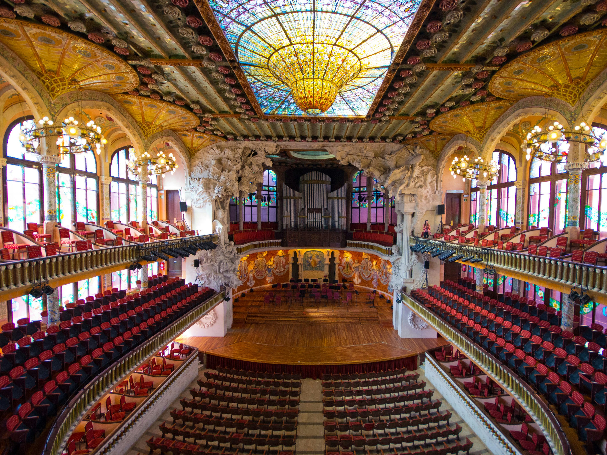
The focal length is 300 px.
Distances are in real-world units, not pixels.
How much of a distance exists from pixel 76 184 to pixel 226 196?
7.35 meters

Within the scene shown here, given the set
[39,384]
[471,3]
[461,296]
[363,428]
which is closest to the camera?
[471,3]

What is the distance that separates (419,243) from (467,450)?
371 inches

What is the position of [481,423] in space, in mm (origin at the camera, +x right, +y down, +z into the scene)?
(6265, 6913, 10241)

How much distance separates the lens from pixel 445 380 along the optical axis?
12.8 meters

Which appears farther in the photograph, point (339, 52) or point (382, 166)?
point (382, 166)

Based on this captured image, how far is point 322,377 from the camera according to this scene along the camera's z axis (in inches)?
527

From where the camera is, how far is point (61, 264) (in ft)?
26.9

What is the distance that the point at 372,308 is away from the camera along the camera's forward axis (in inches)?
820

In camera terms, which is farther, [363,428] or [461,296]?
[461,296]

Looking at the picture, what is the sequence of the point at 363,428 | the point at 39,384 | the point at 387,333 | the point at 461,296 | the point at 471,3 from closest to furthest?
1. the point at 471,3
2. the point at 39,384
3. the point at 363,428
4. the point at 461,296
5. the point at 387,333

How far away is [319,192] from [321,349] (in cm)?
1375

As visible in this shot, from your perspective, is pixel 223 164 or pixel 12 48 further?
pixel 223 164

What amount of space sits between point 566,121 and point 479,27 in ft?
15.7

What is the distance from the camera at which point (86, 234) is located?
1147 cm

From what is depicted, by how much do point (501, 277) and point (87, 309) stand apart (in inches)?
769

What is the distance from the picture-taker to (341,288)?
24269 mm

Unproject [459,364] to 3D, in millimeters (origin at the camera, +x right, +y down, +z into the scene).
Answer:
(7075, 6183, 13222)

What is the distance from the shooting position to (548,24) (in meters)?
6.47

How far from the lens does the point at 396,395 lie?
500 inches

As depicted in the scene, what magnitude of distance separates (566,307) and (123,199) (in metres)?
21.6

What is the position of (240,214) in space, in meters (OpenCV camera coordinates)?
(-4.91, -1.04, 23.80)

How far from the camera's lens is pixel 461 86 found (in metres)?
9.83
